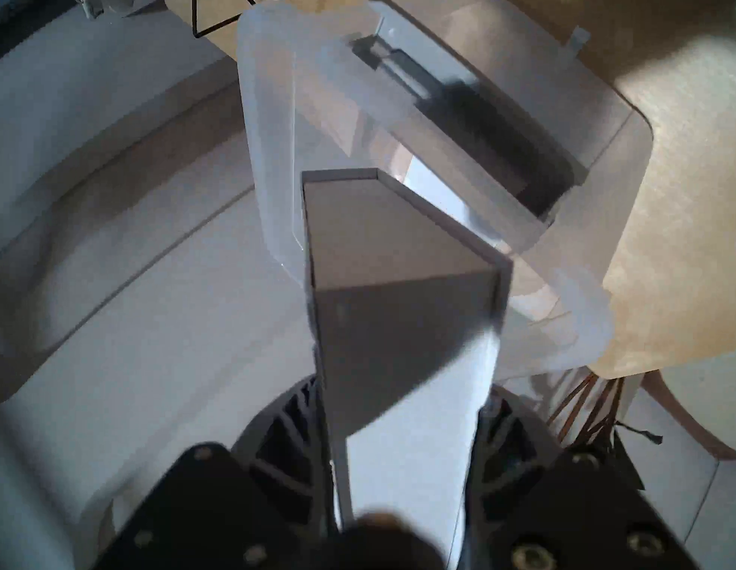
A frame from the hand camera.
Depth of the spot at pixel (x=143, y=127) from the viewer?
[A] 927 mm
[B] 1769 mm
[B] 1769 mm
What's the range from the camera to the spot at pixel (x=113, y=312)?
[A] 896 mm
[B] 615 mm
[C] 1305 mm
[C] 1305 mm
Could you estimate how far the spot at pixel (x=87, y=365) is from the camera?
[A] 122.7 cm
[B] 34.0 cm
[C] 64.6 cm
[A] 122.7 cm
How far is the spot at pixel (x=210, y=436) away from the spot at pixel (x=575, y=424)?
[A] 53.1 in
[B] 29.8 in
[A] 53.1 in
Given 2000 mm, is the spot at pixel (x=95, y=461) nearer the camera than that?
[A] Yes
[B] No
[A] Yes
